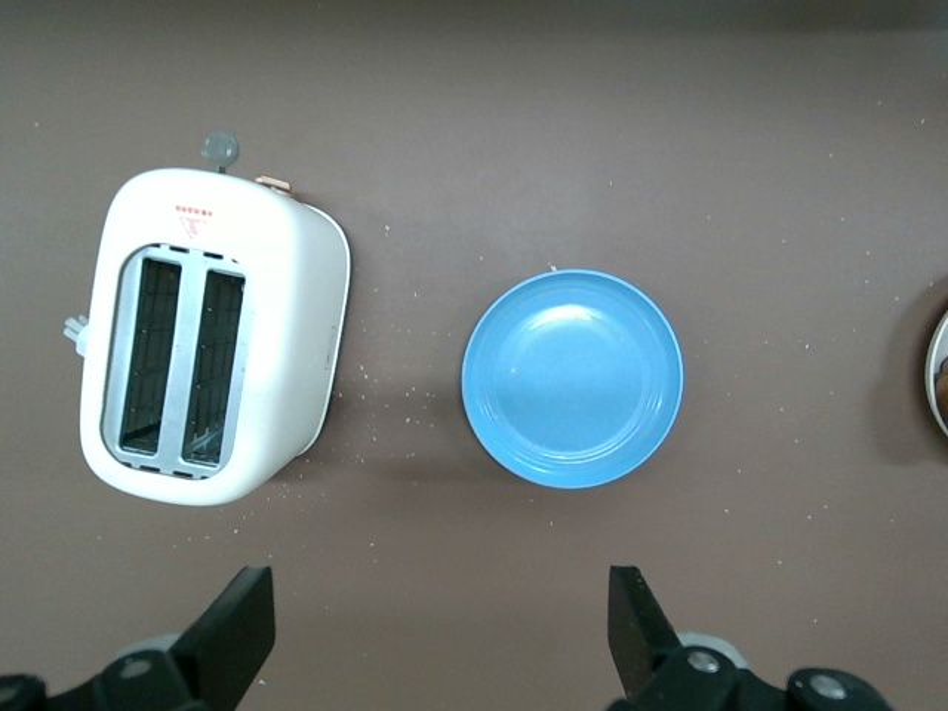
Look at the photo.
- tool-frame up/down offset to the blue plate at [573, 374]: Up: 1.9 centimetres
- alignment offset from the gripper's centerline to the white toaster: Left: 16.9 centimetres and up: 6.2 centimetres
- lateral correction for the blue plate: Right
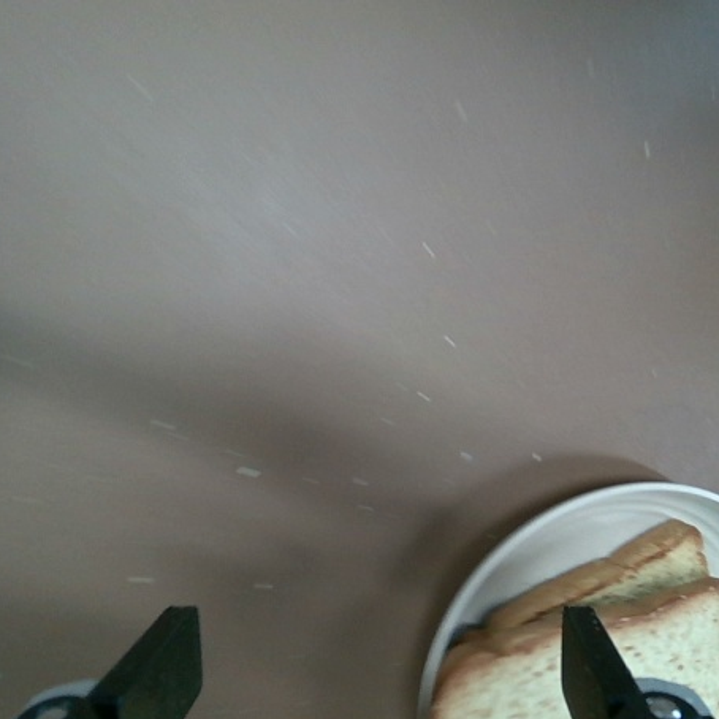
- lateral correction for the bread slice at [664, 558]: Right
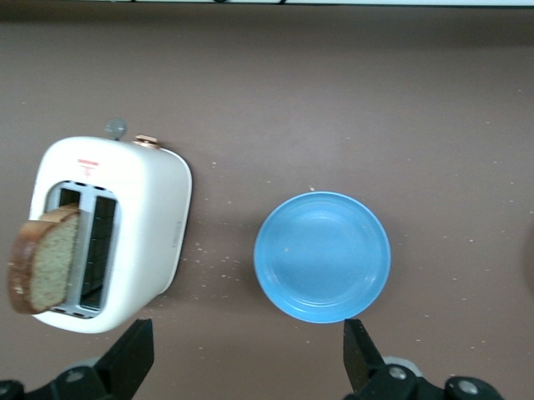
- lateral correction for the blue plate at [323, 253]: Right
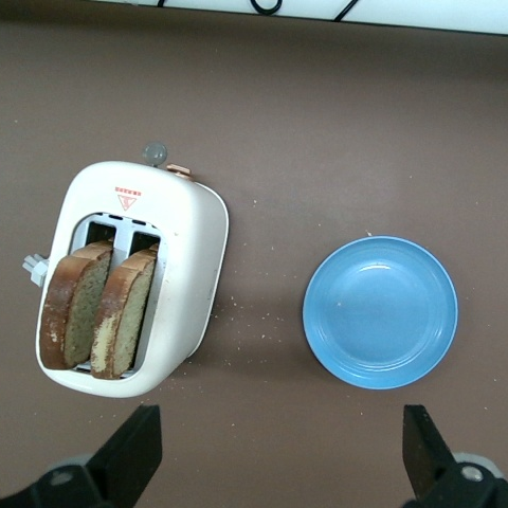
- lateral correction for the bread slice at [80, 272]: Left
